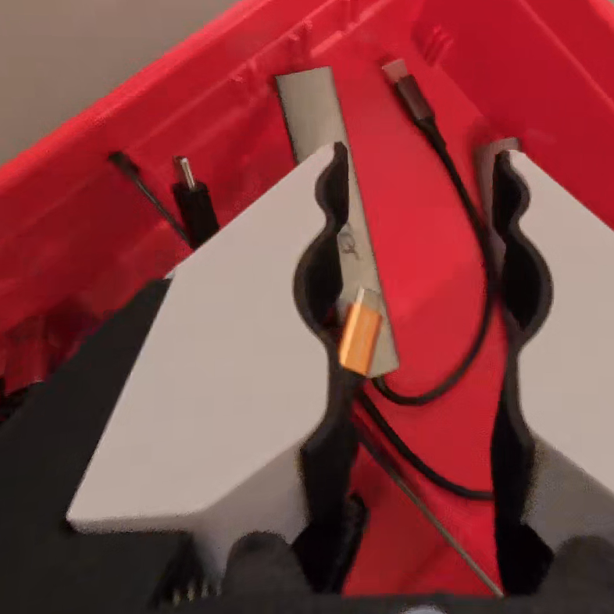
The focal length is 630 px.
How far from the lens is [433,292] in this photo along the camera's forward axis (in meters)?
0.274

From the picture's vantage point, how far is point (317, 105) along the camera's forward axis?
0.217 meters

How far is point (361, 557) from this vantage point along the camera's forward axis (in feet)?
0.901

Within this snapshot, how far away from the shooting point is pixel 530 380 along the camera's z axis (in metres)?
0.076

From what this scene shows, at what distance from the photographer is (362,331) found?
194 mm

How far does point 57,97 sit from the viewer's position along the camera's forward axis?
0.278 meters

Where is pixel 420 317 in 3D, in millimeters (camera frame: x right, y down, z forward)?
(53, 2, 275)

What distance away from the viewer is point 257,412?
3.07 inches

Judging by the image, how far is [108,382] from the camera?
0.085 metres

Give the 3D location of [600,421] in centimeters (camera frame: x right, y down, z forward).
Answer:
(3.4, 1.3, 7.0)

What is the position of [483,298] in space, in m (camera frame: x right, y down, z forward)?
(0.082, -0.006, 0.274)

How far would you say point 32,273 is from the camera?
0.231 meters
